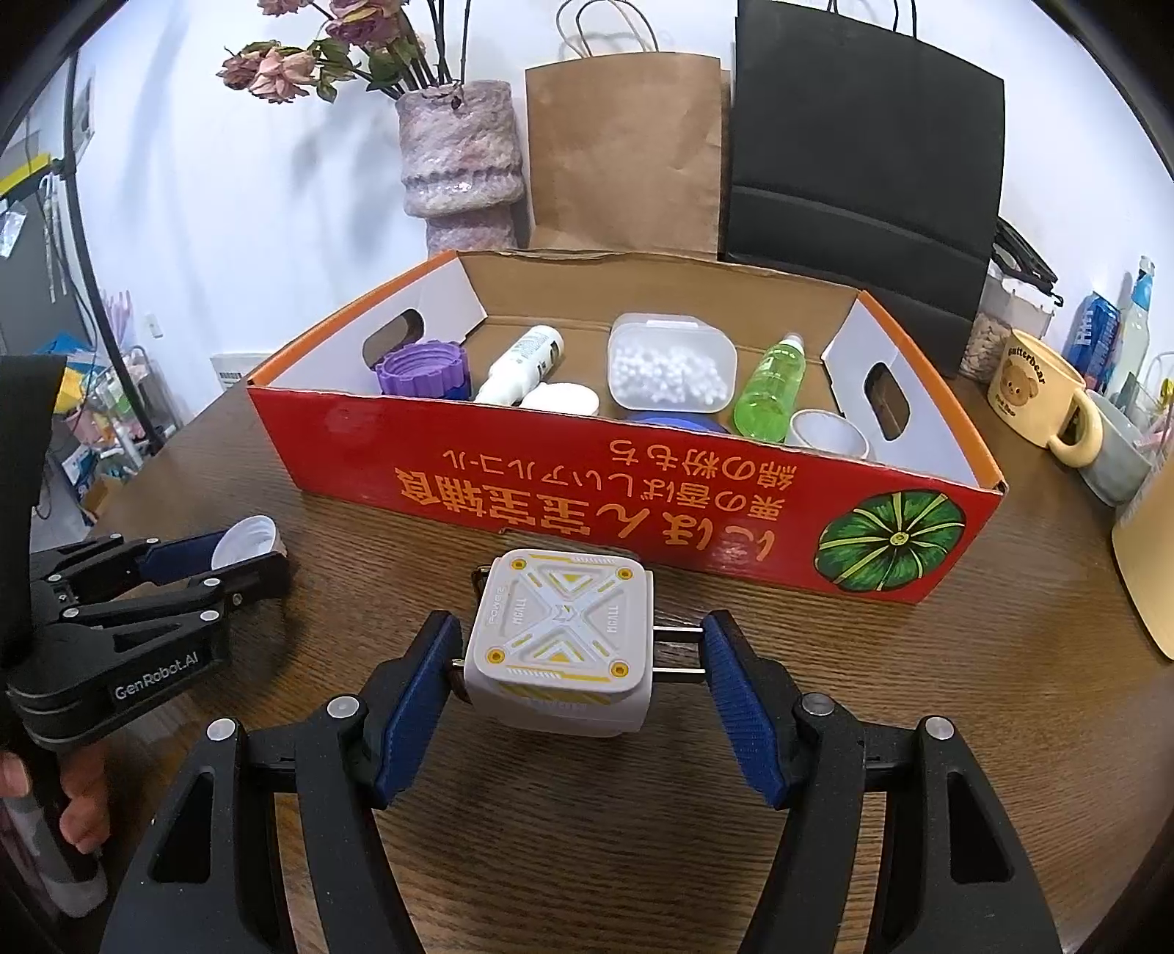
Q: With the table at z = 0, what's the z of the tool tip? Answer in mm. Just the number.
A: 29
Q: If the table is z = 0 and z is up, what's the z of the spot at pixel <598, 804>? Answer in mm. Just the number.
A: 0
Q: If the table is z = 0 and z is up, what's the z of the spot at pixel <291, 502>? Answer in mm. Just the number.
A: 0
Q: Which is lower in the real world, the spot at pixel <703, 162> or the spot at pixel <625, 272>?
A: spot at pixel <625, 272>
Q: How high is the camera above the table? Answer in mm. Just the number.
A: 145
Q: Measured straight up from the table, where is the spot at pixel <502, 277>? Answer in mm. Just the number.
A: 45
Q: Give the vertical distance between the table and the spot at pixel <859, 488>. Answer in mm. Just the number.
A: 60
